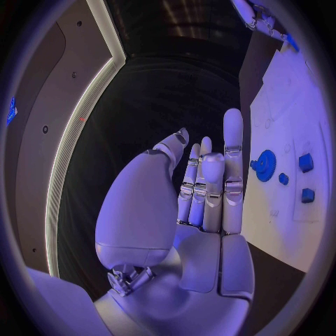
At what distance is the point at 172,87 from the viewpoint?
0.76 metres

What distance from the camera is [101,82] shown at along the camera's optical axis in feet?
3.38

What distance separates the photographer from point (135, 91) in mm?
861

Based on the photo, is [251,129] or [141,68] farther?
[141,68]

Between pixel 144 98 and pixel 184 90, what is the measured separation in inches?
15.16

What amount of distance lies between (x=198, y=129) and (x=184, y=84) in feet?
1.31

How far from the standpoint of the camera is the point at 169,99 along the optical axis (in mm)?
734

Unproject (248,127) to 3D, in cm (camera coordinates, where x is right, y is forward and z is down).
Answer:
(30.3, 27.2, -12.5)

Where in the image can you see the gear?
(265,164)

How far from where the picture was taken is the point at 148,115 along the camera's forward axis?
29.51 inches

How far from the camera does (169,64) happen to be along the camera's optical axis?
0.83m

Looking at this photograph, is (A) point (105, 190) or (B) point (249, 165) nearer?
(B) point (249, 165)

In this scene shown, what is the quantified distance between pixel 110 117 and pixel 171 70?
0.77 meters

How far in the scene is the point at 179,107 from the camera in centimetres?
69.9

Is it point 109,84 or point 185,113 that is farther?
point 109,84

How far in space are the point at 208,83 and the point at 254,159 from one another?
2.467ft

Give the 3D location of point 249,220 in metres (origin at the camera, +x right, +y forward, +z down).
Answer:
(0.207, 0.176, 0.109)

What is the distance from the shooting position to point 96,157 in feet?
2.62
